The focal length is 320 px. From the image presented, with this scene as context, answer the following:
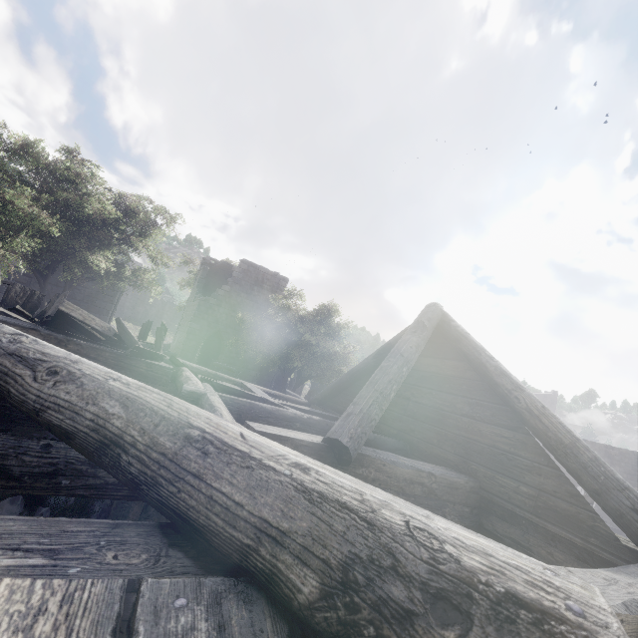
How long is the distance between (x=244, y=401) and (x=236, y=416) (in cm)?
27

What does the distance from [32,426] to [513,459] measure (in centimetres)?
606

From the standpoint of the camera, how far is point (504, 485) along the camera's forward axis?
4969 mm

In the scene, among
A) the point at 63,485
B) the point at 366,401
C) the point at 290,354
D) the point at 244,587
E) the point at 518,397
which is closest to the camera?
the point at 244,587

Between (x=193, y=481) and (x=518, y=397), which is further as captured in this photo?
(x=518, y=397)

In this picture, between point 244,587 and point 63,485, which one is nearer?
point 244,587

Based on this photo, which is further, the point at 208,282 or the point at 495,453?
the point at 208,282

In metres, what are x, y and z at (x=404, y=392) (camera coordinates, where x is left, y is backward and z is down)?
(-2.02, -7.55, 1.74)

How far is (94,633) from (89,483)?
8.49 feet

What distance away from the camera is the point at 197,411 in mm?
1477

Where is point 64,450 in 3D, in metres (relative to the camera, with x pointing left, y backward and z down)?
(2.15, -2.69, 1.10)

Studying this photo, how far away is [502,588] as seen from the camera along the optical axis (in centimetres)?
77

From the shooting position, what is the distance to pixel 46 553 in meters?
0.91

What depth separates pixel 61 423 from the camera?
1.59 meters

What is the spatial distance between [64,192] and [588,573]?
17158mm

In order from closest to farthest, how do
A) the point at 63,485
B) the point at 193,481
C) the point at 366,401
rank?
the point at 193,481, the point at 63,485, the point at 366,401

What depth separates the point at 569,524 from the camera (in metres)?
4.15

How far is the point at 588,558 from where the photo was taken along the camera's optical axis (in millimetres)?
3969

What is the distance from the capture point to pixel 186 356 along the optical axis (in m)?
22.2

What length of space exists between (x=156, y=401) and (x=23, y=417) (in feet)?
6.49

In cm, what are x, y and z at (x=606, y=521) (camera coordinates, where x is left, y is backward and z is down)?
(-2312, -2564, 1631)

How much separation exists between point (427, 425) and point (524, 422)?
2.00 m

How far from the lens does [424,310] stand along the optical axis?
23.4 feet
